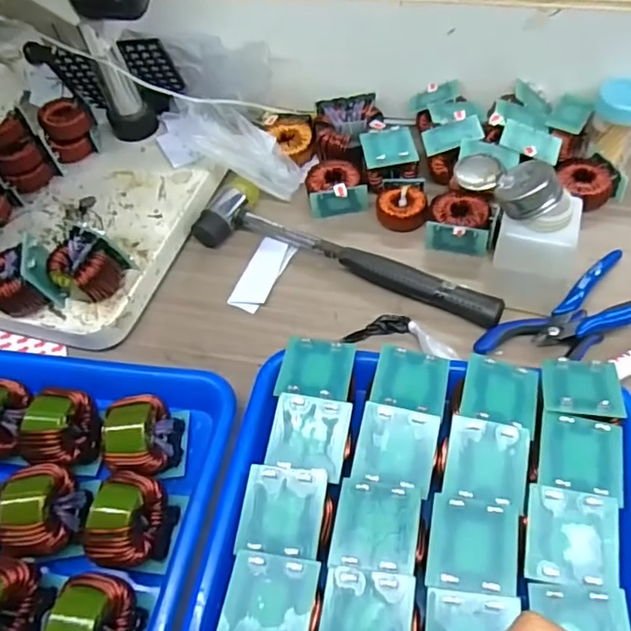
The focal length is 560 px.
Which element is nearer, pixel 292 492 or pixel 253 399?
pixel 292 492

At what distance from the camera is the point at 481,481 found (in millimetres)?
311

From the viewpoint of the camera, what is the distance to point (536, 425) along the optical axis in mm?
324

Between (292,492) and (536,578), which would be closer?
(536,578)

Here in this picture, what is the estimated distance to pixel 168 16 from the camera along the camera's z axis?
1.772 feet

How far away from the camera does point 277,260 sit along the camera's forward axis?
47.9cm

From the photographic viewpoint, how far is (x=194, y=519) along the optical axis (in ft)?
1.124

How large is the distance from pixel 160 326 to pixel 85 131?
0.209 m

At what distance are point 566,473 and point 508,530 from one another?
47mm

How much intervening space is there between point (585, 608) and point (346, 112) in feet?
1.442

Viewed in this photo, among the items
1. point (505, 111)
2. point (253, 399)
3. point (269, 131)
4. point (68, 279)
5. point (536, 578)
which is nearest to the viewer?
point (536, 578)

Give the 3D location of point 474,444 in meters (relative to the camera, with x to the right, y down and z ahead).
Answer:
(0.090, 0.073, 0.318)

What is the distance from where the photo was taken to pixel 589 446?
0.312 metres

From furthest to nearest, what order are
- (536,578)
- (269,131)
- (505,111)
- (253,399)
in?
(269,131), (505,111), (253,399), (536,578)

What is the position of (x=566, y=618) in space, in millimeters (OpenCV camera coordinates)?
(120, 145, 269)

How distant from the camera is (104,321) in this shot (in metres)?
0.435

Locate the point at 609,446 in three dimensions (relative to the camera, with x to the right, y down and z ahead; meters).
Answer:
(0.167, 0.074, 0.311)

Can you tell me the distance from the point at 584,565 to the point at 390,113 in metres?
0.432

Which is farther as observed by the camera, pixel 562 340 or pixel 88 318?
pixel 88 318

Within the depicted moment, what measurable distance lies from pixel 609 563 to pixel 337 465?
0.490 ft

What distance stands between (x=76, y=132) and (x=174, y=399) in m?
0.280

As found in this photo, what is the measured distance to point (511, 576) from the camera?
0.282 metres

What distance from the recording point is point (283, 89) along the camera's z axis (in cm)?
56.4
